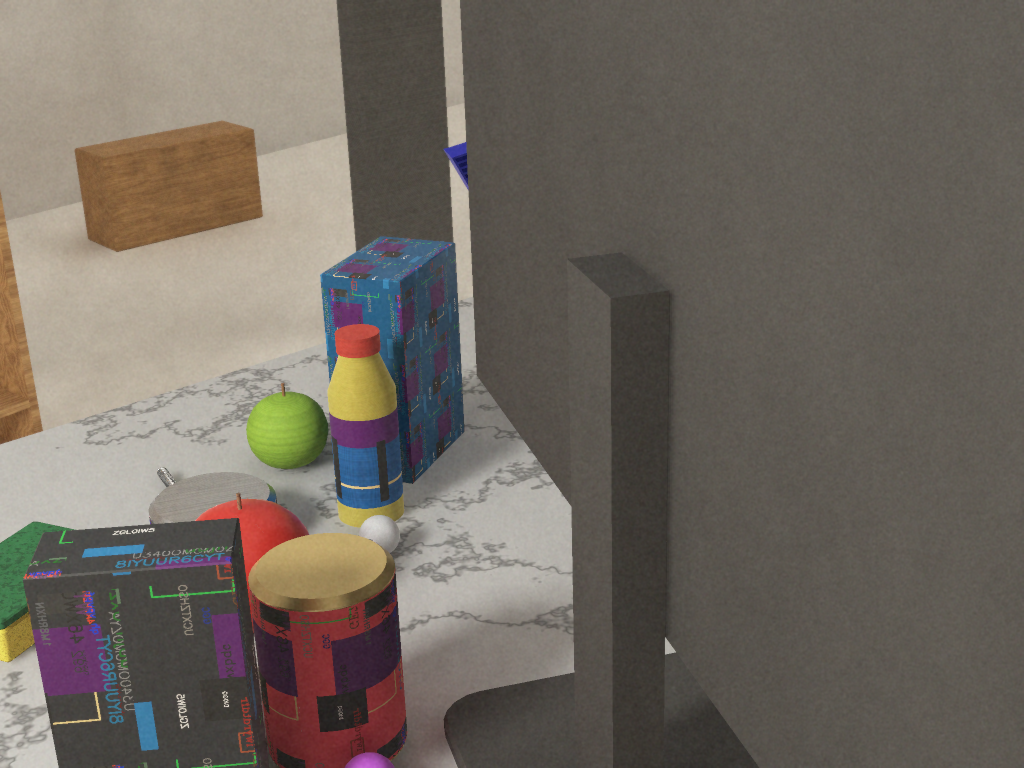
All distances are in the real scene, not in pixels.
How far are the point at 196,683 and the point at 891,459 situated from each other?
0.350m

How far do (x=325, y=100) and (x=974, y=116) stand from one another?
4.580 meters

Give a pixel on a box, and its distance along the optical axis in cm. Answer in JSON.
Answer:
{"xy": [411, 335], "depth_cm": 100.1}

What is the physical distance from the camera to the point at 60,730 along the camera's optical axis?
2.069ft

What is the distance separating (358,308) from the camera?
3.261ft

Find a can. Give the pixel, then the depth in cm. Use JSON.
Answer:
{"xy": [328, 650], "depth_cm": 68.7}

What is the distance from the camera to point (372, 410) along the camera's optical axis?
37.08 inches

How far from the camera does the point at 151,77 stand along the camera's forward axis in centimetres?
423.3

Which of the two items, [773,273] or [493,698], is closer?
[773,273]

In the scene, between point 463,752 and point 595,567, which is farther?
point 463,752

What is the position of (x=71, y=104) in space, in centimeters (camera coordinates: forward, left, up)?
(405.0, 127.0, 80.6)

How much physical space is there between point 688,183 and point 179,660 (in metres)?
0.306

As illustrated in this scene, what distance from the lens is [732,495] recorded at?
534mm

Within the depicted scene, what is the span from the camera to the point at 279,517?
839 mm

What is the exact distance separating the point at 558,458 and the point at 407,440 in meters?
0.279

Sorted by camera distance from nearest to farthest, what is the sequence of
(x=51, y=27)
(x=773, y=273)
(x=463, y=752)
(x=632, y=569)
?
1. (x=773, y=273)
2. (x=632, y=569)
3. (x=463, y=752)
4. (x=51, y=27)

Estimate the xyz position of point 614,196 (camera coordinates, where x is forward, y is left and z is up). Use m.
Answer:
(0.616, -0.045, 0.082)

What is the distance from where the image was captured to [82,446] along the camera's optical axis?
1.114 meters

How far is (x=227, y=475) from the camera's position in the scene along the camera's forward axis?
978 millimetres
